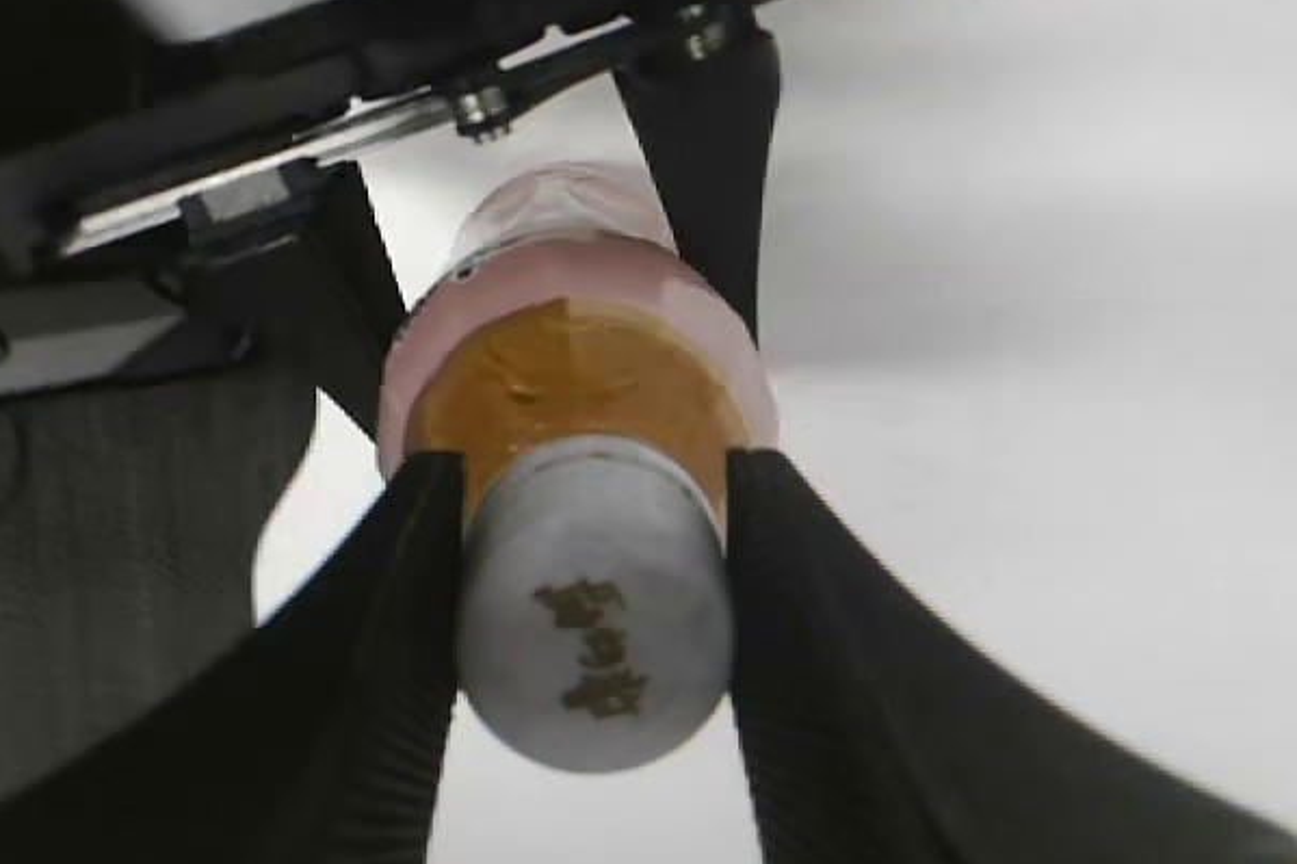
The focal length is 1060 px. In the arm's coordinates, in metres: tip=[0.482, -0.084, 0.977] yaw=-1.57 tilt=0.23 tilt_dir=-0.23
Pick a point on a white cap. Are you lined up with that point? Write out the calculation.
White cap: pixel (596, 622)
Going straight down, the gripper lands at: (599, 532)
Offset right in the picture ≈ -0.001 m
Offset up in the picture ≈ -0.003 m
Picture right, in the arm's axes = (cos(yaw), sin(yaw)) = (cos(-1.57), sin(-1.57)) = (0.001, -1.000)
Picture up, in the arm's axes = (-sin(yaw), cos(yaw)) = (1.000, 0.001)
Move = offset right × picture right + offset up × picture up = -0.001 × (0.001, -1.000) + (-0.003) × (1.000, 0.001) = (-0.003, 0.001) m
Goal = tip + move = (0.482, -0.084) + (-0.003, 0.001) = (0.479, -0.083) m
Distance to move = √((-0.003)² + 0.001²) = 0.003 m
Lined up (within 0.02 m)? 0.003 < 0.02, so yes
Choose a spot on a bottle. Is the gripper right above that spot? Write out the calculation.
Bottle: pixel (592, 382)
Going straight down, the gripper lands at: (599, 532)
Offset right in the picture ≈ 0.001 m
Offset up in the picture ≈ 0.011 m
Picture right, in the arm's axes = (cos(yaw), sin(yaw)) = (cos(-1.57), sin(-1.57)) = (0.001, -1.000)
Picture up, in the arm's axes = (-sin(yaw), cos(yaw)) = (1.000, 0.001)
Move = offset right × picture right + offset up × picture up = 0.001 × (0.001, -1.000) + 0.011 × (1.000, 0.001) = (0.011, -0.001) m
Goal = tip + move = (0.482, -0.084) + (0.011, -0.001) = (0.493, -0.085) m
Distance to move = √(0.011² + (-0.001)²) = 0.011 m
Lined up (within 0.02 m)? 0.011 < 0.02, so yes
